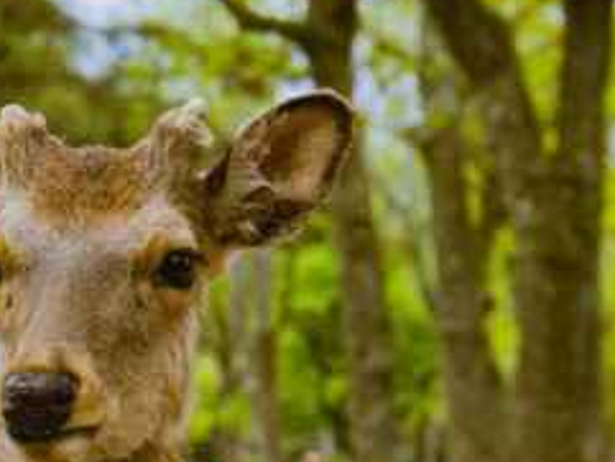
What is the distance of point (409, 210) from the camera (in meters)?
38.3

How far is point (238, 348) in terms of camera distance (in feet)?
140

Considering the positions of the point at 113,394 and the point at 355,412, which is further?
the point at 355,412

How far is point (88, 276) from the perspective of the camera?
13.6ft

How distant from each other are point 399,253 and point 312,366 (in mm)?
4427

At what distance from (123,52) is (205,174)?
1010 inches

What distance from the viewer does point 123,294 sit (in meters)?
4.17

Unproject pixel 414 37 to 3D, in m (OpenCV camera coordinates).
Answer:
(1.92, -3.52, 32.41)

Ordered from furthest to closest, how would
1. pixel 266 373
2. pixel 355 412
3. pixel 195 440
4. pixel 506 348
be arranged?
pixel 506 348 > pixel 266 373 > pixel 355 412 > pixel 195 440

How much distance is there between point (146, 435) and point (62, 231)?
0.54 m

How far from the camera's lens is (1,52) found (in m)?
28.6

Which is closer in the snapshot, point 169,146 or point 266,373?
point 169,146

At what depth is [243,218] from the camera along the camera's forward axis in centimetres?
456

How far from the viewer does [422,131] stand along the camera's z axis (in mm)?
24743

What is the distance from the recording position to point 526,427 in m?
17.1

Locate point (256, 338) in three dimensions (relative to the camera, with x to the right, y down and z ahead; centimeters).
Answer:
(-115, 243, 3977)

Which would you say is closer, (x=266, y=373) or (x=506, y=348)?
(x=266, y=373)

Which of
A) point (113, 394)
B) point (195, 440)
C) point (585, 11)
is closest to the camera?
point (113, 394)

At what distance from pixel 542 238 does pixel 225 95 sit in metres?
16.5

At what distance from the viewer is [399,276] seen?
5459 centimetres

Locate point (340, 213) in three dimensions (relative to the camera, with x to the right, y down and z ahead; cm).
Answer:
(38, -20, 2044)

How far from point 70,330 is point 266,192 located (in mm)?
803

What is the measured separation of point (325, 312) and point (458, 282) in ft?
91.1
